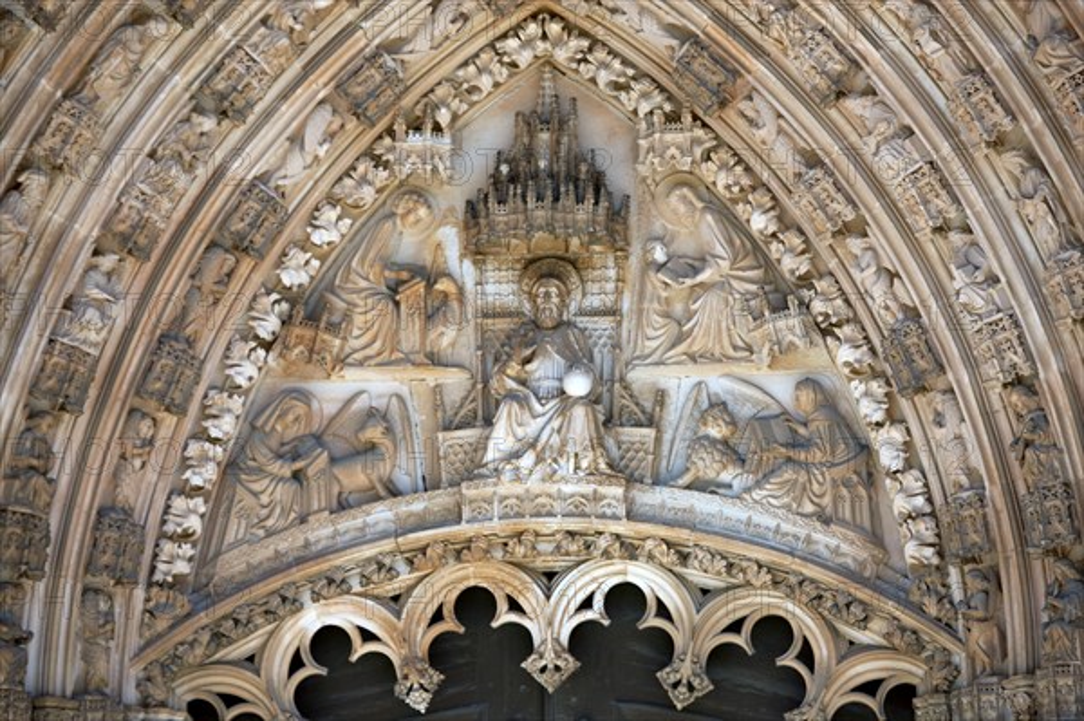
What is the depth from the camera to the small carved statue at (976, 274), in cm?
1092.2
